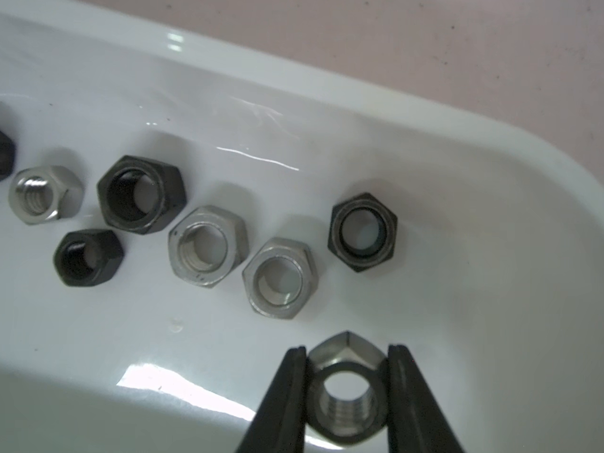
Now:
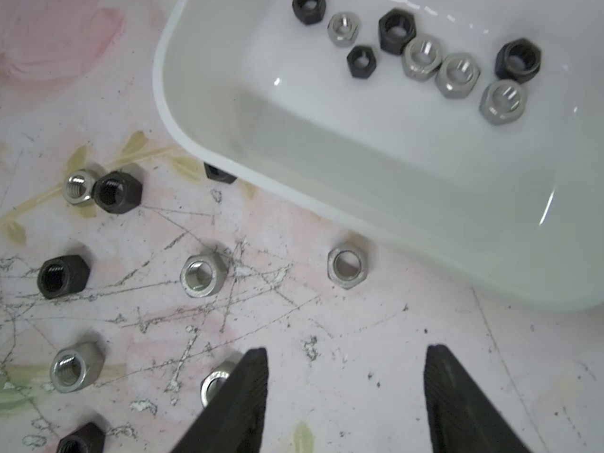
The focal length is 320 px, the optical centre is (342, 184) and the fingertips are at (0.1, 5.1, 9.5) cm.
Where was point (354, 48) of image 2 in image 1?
[68, 235]
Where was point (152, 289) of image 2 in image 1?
out of view
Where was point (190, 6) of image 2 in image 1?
out of view
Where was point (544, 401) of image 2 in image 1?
out of view
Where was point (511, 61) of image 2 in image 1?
[352, 229]
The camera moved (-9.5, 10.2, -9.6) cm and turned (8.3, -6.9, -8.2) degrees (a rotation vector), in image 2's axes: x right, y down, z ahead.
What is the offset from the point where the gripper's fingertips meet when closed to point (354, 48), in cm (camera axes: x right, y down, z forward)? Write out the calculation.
Match in image 1: (68, 235)
Lens distortion: small
Corrected for the turn = (68, 235) rotated by (-8.3, 6.9, 8.2) degrees = (116, 242)
Parallax in x = 116 - 354 = -238 px
Pixels from centre = 116 - 342 = -226 px
Depth = (focal length · move right - pixels from centre · move ahead) / parallax = (320 · (-9.5) - (-226) · (-9.6)) / (-238) = (-3040 - 2169.6) / (-238) = -5209.6 / (-238) = 21.9 cm
Right of the camera ≈ 0.8 cm
Down from the camera ≈ -8.7 cm
From the fingertips = (right, down, depth) - fingertips = (0.8, -8.7, 21.9) - (0.1, 5.1, 9.5) = (0.7, -13.8, 12.4) cm
Would closing now pinch that exact spot? no
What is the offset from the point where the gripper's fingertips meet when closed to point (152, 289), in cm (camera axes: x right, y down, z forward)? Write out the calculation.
Match in image 1: out of view, so can't triangulate
Estimated depth ≈ 20.9 cm
Right of the camera ≈ -12.5 cm
Down from the camera ≈ 6.5 cm
From the fingertips = (right, down, depth) - fingertips = (-12.5, 6.5, 20.9) - (0.1, 5.1, 9.5) = (-12.6, 1.4, 11.4) cm
Would closing now pinch that exact spot? no
